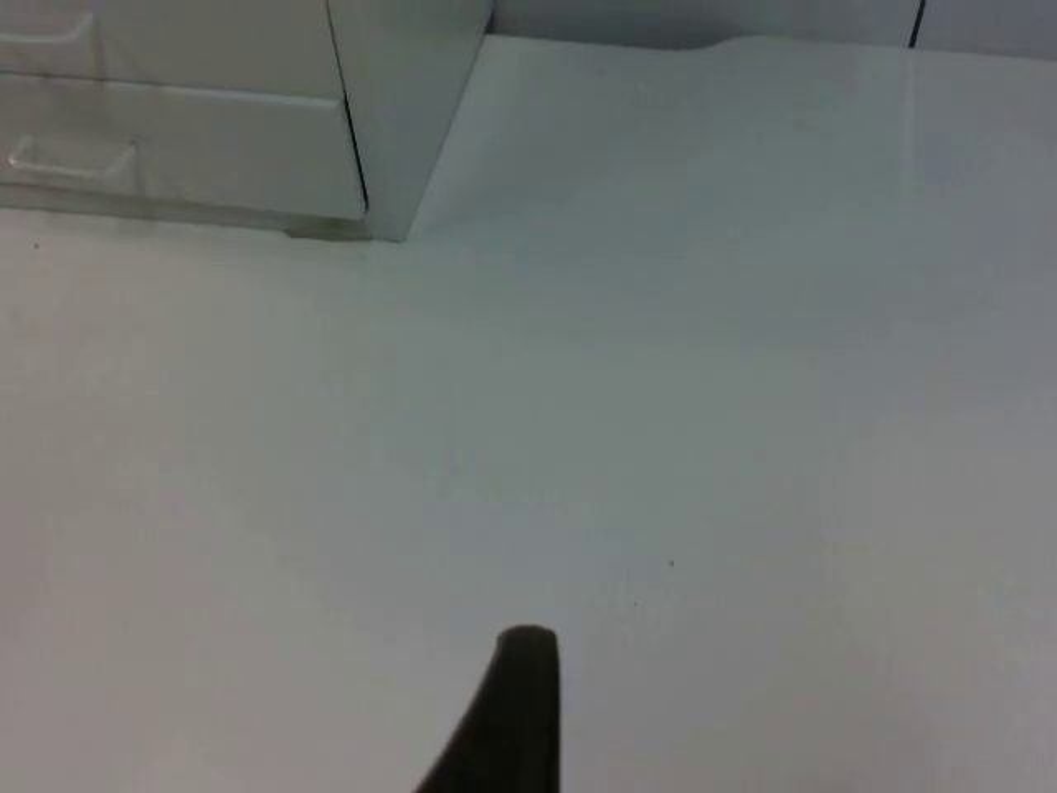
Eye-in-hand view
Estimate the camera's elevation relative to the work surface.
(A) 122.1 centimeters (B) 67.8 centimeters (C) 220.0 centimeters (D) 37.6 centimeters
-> (D)
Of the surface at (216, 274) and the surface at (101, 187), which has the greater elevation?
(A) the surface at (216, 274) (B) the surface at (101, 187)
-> (B)
